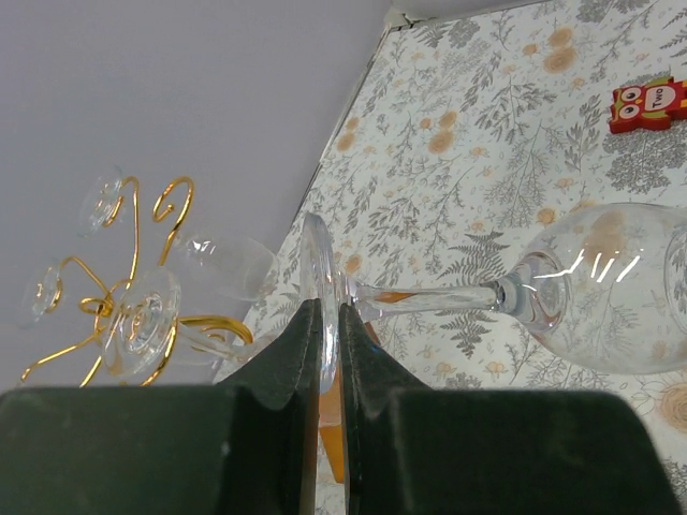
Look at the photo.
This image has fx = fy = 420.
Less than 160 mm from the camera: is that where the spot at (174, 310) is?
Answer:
No.
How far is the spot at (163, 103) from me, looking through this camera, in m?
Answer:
0.600 m.
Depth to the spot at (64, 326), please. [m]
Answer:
0.572 m.
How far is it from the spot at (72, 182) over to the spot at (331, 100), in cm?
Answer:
46.9 cm.
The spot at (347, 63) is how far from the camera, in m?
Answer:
0.808 m.
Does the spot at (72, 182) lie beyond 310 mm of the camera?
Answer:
Yes.
